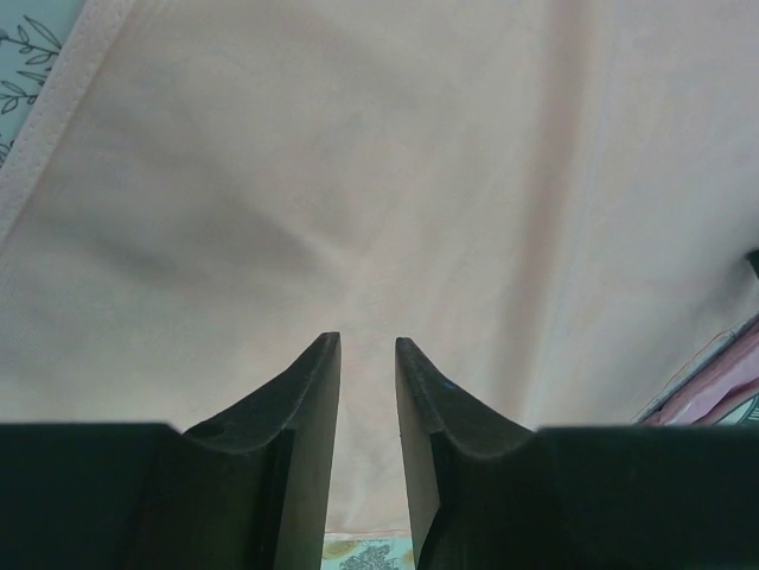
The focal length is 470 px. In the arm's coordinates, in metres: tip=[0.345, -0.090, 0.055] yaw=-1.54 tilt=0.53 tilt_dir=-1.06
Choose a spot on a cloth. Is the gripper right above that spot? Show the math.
Cloth: at (506, 184)
Where the gripper would land: (321, 284)
Gap right in the image ~ 0.081 m
Gap up in the image ~ 0.026 m
Image right, in the arm's axes = (cos(yaw), sin(yaw)) = (cos(-1.54), sin(-1.54)) = (0.031, -1.000)
Image up, in the arm's axes = (-sin(yaw), cos(yaw)) = (1.000, 0.031)
Move = gap right * image right + gap up * image up = 0.081 * (0.031, -1.000) + 0.026 * (1.000, 0.031) = (0.029, -0.080) m
Goal = tip + move = (0.345, -0.090) + (0.029, -0.080) = (0.374, -0.170) m
Length of the move = sqrt(0.029**2 + (-0.080)**2) = 0.085 m
Lined up (within 0.02 m)? 0.085 >= 0.02, so no
